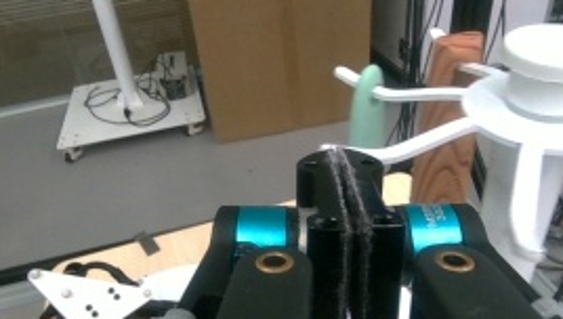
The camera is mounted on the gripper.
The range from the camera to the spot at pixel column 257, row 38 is 6 ft.
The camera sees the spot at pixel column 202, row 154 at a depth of 7 ft.
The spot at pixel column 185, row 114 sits 7 ft from the camera.
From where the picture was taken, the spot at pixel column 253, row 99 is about 7 ft away.
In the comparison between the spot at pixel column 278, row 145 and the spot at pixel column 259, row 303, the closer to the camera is the spot at pixel column 259, row 303.
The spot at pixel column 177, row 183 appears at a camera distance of 6 ft.
